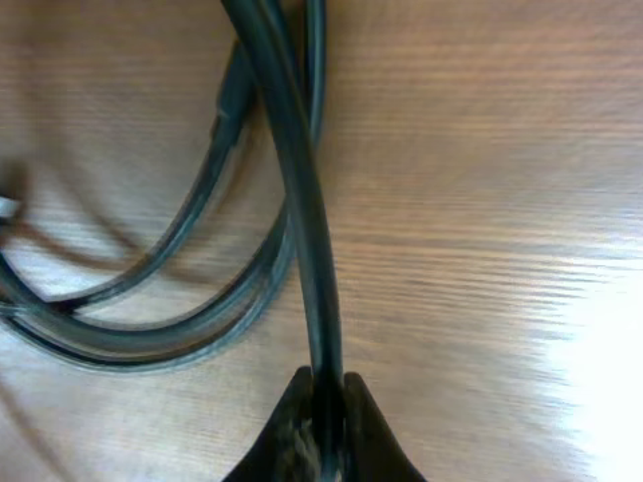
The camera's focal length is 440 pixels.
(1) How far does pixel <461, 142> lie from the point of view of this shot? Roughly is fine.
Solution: 117 millimetres
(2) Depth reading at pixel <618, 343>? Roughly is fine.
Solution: 125 millimetres
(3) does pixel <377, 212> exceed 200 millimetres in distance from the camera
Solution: No
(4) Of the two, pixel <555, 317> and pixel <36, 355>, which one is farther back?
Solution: Pixel <36, 355>
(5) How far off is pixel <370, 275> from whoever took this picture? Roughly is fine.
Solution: 136 millimetres
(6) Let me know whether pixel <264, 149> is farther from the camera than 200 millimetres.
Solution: No
